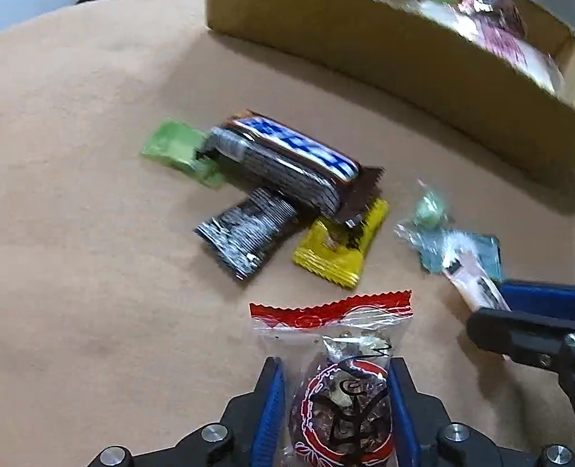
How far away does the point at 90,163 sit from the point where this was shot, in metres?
about 0.153 m

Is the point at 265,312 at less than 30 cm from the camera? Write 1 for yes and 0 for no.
1

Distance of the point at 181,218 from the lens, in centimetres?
about 14.6 cm

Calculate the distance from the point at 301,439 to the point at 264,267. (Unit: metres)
about 0.071 m

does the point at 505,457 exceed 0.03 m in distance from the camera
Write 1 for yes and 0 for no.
1

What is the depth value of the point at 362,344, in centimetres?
about 10.1 cm

